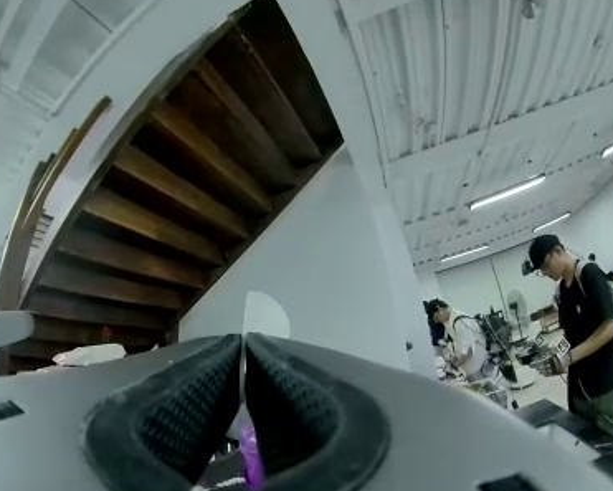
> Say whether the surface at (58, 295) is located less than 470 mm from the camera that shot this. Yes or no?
no
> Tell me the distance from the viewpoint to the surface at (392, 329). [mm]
1600 mm
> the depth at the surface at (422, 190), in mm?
3145 mm
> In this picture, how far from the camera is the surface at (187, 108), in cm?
101.0 cm
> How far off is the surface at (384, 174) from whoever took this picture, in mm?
2224 mm
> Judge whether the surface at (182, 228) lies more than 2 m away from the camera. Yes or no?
no
